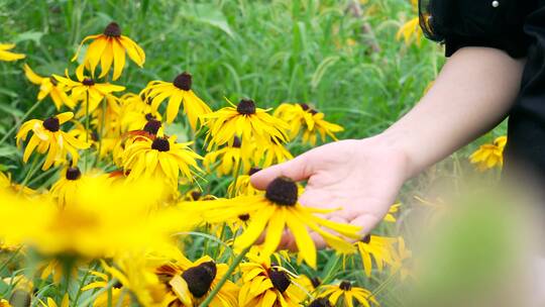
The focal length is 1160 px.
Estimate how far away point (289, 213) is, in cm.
72.3
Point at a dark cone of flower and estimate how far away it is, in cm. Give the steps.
Position in the image: (200, 278)
Opposite edges: (190, 291), (213, 262)
Span in pixels = √((213 - 190)² + (291 - 262)²) = 37 px
Physical span ≈ 2.5 cm
Distance = focal length · physical span / span in pixels = 1160 · 2.5 / 37 = 78.4 cm
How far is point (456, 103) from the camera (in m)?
0.96
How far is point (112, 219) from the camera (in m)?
0.57
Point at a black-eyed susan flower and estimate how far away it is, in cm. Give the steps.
Position in the image: (278, 219)
Opposite edges: (185, 203), (356, 237)
Span in pixels = √((356 - 185)² + (237 - 203)²) = 174 px
Physical span ≈ 10.9 cm
Distance = focal length · physical span / span in pixels = 1160 · 10.9 / 174 = 72.7 cm
